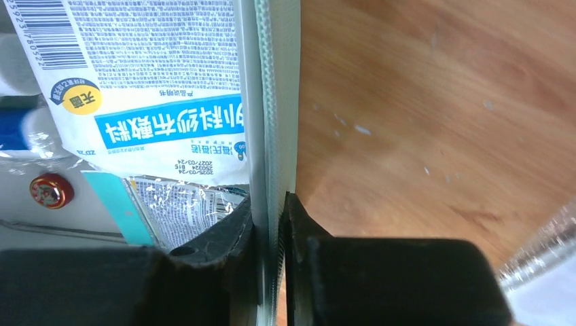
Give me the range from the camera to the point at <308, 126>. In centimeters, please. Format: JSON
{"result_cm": 15.8}

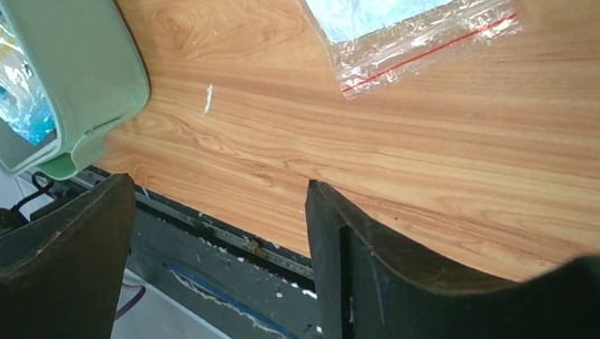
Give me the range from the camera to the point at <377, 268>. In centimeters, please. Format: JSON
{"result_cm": 8.0}

